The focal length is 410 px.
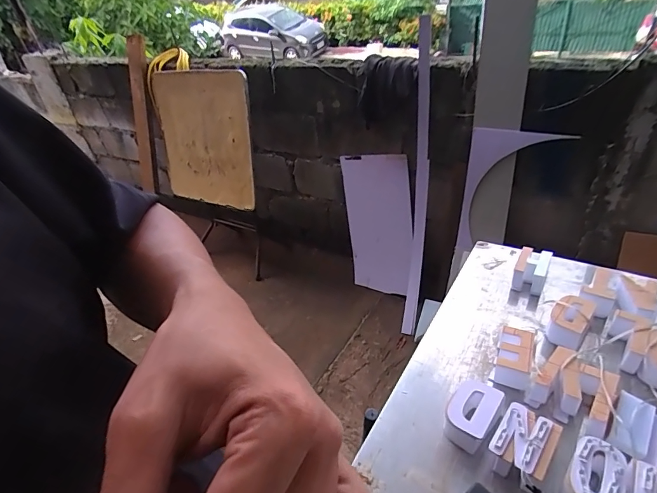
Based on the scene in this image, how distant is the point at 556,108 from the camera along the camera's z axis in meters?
1.30

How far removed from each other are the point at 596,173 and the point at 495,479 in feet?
3.96

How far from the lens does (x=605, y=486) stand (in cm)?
46.0

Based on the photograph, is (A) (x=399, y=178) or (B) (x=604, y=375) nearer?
(B) (x=604, y=375)

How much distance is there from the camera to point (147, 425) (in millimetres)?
139

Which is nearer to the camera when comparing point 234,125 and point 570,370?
point 570,370

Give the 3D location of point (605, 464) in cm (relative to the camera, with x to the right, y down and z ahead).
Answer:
(32.7, 25.7, 48.1)

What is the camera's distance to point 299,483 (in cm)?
14.6

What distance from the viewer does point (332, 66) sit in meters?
1.71

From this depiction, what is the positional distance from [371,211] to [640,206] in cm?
103.7

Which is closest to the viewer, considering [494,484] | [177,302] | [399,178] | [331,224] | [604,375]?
[177,302]

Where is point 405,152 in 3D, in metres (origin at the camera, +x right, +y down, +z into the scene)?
(0.315, -0.389, 1.678)

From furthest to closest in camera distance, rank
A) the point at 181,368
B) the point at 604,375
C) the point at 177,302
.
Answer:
1. the point at 604,375
2. the point at 177,302
3. the point at 181,368

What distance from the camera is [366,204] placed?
196.4cm

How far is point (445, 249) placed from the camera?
1774mm

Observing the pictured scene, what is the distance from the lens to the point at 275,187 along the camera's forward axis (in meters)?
2.23

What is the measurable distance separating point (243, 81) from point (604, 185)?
1.47m

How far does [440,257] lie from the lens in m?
1.80

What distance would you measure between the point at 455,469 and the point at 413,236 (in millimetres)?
1431

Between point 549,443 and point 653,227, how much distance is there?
121.2 centimetres

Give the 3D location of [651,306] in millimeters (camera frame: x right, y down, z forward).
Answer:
(533, 99, 672)

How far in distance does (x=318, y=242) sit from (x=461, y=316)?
150.4cm

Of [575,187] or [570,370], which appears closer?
[570,370]
